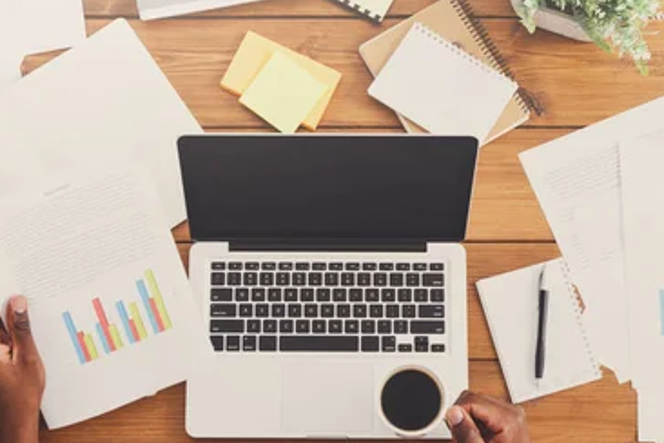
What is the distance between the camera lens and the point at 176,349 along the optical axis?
1.08 m

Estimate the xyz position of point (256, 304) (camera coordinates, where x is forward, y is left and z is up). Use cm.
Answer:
(109, 10, -10)

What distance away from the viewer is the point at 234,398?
1.07m

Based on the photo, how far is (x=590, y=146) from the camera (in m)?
1.14

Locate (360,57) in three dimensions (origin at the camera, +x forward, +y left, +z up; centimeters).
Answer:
(115, -4, 22)

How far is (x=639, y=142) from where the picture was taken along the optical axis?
114 cm

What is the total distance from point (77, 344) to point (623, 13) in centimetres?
80

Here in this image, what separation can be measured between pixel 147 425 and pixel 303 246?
30cm

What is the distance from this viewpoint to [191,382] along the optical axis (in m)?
1.08

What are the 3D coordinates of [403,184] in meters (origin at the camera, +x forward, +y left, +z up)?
(1.07, -0.09, 0.05)

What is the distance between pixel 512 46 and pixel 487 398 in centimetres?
47

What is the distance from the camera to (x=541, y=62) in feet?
3.77

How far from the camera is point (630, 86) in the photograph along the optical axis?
115 cm

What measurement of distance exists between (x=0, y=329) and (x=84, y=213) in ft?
0.58

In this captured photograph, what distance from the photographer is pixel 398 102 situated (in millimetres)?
1131

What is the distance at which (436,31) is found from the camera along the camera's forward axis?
115cm

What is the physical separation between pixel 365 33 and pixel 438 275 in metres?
0.34

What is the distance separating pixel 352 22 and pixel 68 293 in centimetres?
52
